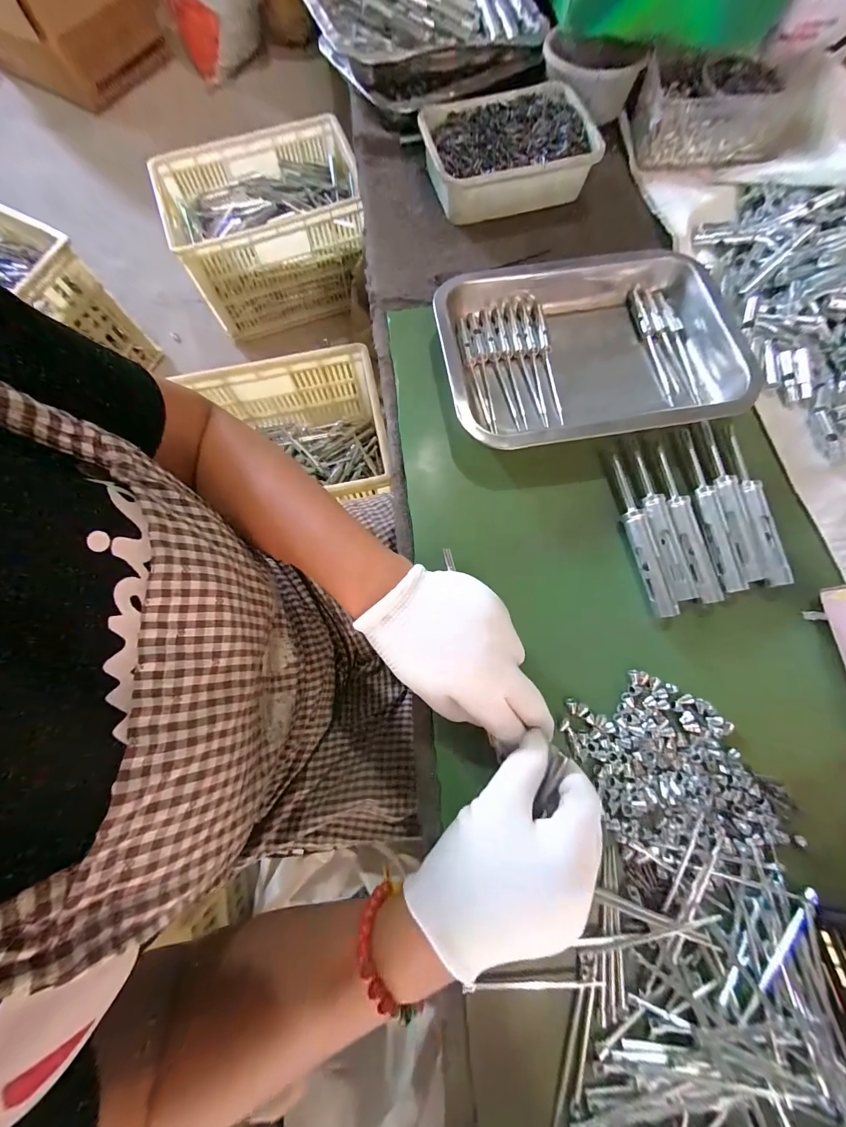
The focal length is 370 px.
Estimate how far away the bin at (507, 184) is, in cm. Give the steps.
Opposite edges: (426, 168), (600, 133)
Real size ≈ 19.6 cm
Size in the image = √((600 - 426)² + (168 - 133)²) = 177 px
Distance = focal length × real size / size in the image = 370 × 19.6 / 177 = 41.0 cm
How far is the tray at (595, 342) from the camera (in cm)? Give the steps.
Opposite edges: (446, 372), (741, 331)
Real size ≈ 27.8 cm
Size in the image = √((741 - 446)² + (372 - 331)²) = 298 px
Distance = focal length × real size / size in the image = 370 × 27.8 / 298 = 34.5 cm
